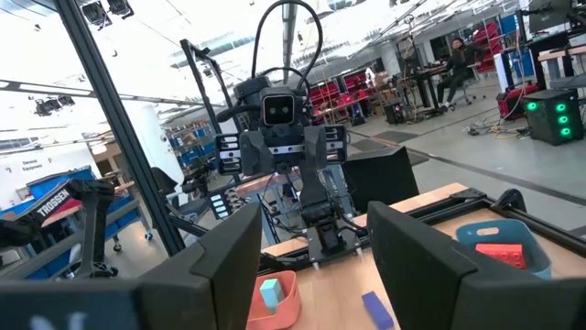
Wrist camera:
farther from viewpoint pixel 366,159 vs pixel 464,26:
pixel 464,26
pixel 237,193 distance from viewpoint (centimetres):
200
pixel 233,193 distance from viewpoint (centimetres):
205
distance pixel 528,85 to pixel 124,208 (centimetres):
524
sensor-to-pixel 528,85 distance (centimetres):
363
